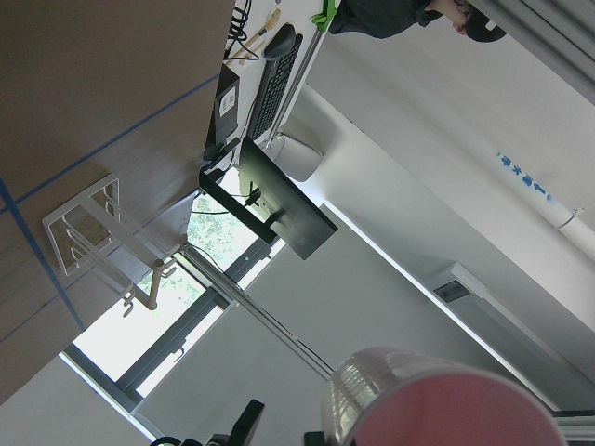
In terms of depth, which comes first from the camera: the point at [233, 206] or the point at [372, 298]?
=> The point at [233, 206]
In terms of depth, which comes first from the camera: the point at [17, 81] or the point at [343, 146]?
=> The point at [17, 81]
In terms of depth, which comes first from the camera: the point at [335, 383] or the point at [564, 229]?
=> The point at [335, 383]
